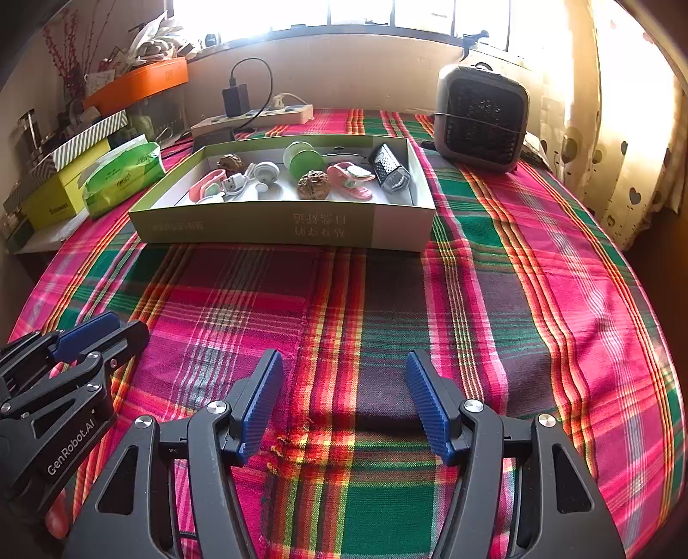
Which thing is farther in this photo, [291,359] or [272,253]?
[272,253]

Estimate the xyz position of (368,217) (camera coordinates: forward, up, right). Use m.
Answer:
(0.157, 0.043, 0.016)

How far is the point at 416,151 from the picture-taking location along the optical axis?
307 mm

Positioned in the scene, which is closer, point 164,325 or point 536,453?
point 536,453

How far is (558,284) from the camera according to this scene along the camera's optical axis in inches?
6.13

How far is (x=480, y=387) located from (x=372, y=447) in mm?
60

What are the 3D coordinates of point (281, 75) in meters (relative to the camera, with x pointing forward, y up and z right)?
(0.459, 0.499, -0.142)

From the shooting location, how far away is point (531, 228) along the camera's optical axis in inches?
7.93

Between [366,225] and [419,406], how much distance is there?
110mm

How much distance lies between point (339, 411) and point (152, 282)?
0.16 m

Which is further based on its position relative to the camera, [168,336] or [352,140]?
[352,140]

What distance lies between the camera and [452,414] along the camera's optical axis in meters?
0.07

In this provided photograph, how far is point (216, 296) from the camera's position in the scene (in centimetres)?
15.3

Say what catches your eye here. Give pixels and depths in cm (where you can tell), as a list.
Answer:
- small heater (480, 115): 23.1 cm
- power strip (253, 118): 40.1 cm
- counter (537, 300): 14.7 cm
- sunlit window (344, 12)
- tray (280, 224): 16.6 cm

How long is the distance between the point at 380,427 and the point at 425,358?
37 millimetres

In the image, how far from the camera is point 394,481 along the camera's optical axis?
8.8 centimetres

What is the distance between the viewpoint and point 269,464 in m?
0.09

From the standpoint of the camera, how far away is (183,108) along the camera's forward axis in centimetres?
47.8
